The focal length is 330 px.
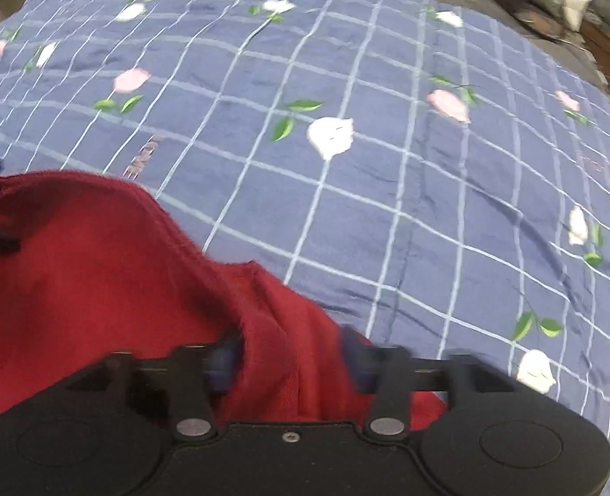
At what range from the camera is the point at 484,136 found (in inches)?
12.09

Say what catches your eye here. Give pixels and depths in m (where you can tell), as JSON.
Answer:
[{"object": "bedspread", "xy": [398, 168], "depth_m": 0.289}, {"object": "red garment", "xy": [80, 266]}]

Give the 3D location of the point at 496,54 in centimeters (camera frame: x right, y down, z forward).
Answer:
(29.2, -29.0, 37.2)

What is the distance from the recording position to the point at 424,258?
0.860ft

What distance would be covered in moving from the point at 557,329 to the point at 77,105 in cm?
59.0

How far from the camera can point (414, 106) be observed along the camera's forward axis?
31.4 centimetres

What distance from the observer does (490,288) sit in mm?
253

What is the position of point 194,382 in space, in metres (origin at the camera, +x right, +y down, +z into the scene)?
(-0.027, 0.033, 0.073)

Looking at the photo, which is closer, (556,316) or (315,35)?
(556,316)

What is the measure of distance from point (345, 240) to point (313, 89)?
0.17 m

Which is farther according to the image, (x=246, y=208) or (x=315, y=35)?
(x=315, y=35)

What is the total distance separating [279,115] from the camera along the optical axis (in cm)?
30.6

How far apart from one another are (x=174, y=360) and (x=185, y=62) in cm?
36.9

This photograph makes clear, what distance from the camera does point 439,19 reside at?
0.39m

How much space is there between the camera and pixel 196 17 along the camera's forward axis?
361 millimetres

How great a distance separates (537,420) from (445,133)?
31.2 cm

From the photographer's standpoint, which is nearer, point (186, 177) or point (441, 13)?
point (186, 177)

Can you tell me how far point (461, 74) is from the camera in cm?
34.2
